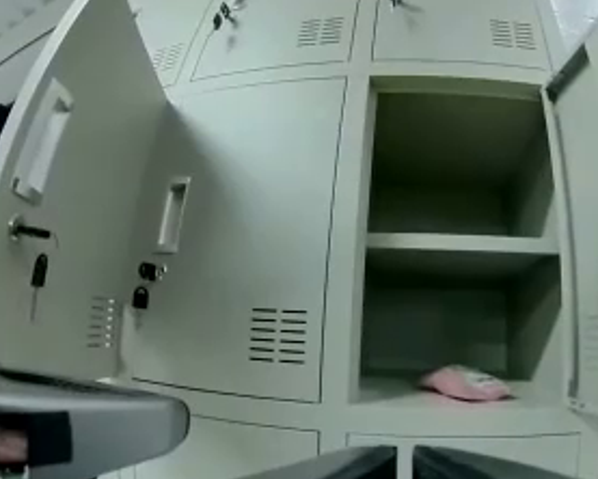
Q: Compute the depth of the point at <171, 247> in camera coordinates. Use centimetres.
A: Looks like 44.1 cm.
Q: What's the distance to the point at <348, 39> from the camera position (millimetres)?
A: Approximately 457 mm.
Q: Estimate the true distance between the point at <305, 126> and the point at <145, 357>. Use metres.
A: 0.359 m
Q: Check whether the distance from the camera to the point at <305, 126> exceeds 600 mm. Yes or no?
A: No
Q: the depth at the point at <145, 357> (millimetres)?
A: Roughly 413 mm from the viewpoint.
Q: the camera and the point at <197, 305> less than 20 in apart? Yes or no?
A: Yes
